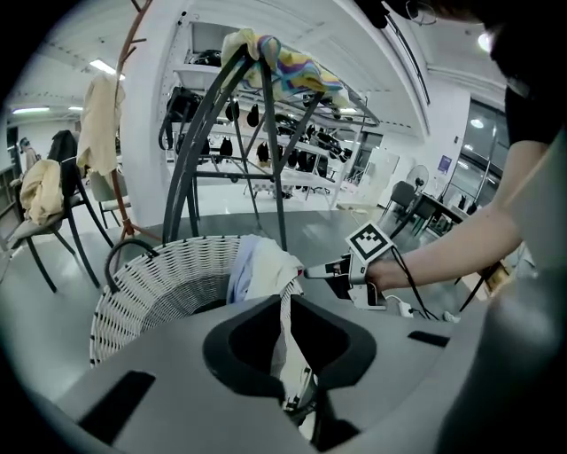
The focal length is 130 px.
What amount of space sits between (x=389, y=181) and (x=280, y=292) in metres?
4.906

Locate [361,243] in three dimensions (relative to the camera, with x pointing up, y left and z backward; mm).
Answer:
(-28, -144, -225)

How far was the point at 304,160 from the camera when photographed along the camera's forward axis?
2.013 m

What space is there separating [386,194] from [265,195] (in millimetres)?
3889

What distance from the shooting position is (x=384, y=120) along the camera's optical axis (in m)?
3.109

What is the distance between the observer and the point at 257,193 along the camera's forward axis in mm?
2310

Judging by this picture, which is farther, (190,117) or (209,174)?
(190,117)

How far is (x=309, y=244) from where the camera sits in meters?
1.125

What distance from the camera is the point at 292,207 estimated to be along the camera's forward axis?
6.757ft

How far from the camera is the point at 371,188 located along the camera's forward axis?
3871 millimetres

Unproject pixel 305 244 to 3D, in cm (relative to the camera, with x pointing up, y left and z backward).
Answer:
(-13.7, -18.5, -111.0)

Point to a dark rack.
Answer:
[213, 125]

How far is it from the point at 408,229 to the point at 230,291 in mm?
3578

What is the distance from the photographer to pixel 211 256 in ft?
1.082

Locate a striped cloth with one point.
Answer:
(297,72)

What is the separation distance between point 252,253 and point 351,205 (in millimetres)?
3513

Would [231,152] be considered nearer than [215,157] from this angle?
No

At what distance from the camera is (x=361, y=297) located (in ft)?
0.682

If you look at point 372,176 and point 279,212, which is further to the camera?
point 372,176
